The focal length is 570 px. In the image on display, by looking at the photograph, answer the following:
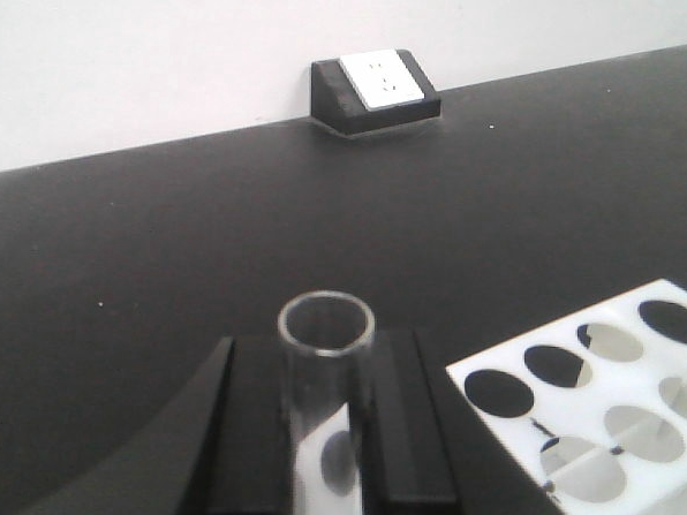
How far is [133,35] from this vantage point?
572 mm

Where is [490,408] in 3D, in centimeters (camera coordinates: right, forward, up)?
(4.8, 19.4, -5.0)

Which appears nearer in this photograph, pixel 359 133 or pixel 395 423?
pixel 395 423

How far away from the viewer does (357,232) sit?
1.570 feet

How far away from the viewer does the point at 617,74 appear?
91.0 cm

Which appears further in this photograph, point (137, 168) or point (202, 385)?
point (137, 168)

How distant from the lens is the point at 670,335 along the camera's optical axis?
0.229 m

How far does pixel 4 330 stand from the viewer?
0.363 meters

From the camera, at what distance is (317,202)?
526 mm

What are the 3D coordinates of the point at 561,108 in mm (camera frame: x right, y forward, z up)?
(289, 764, 198)

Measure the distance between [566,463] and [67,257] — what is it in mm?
387

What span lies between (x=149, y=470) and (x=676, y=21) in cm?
127.9

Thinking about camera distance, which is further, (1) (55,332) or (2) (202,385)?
(1) (55,332)

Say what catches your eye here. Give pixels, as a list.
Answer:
- clear glass test tube [325,379]

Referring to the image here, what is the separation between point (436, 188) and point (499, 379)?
0.369 metres

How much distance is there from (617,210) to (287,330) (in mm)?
491

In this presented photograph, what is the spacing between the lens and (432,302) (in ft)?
1.303

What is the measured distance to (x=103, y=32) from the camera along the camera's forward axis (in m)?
0.555
